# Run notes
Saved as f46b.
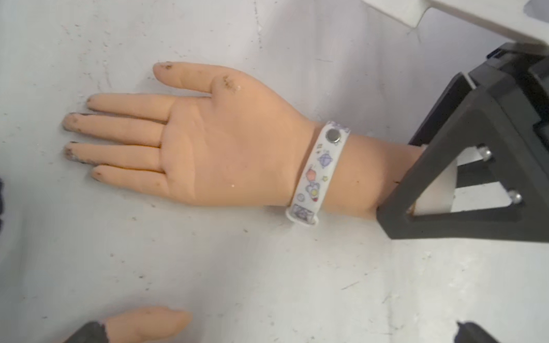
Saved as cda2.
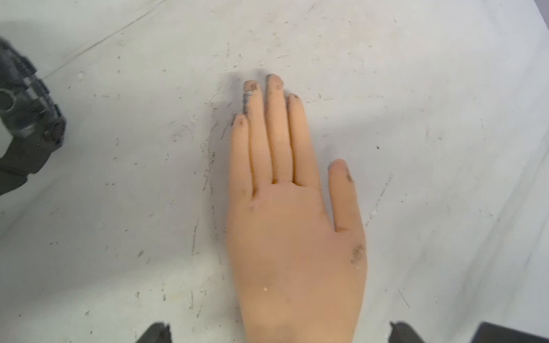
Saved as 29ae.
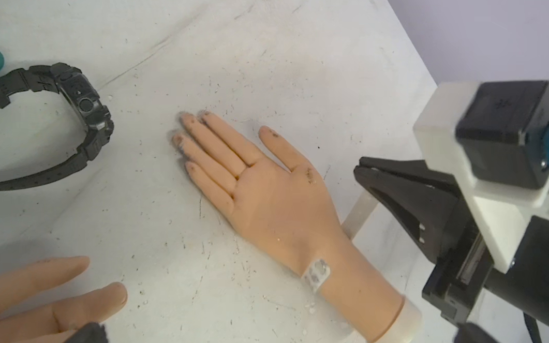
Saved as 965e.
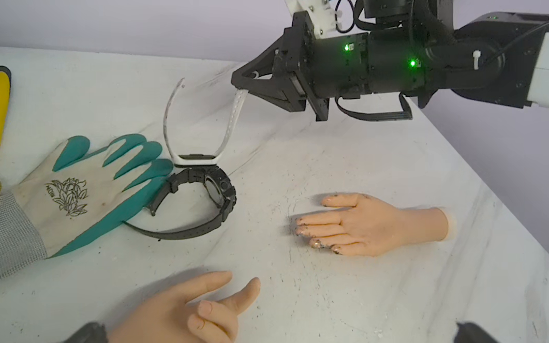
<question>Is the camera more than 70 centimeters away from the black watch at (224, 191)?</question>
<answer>No.</answer>
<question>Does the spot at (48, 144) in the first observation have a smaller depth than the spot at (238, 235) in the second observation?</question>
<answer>No.</answer>
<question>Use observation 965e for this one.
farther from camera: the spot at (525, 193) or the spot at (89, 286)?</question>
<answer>The spot at (525, 193).</answer>
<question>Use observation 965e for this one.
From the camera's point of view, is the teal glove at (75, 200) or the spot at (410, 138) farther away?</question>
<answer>The spot at (410, 138).</answer>
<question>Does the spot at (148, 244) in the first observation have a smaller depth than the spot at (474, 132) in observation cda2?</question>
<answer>Yes.</answer>
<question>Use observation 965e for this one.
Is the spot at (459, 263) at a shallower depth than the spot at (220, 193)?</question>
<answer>No.</answer>
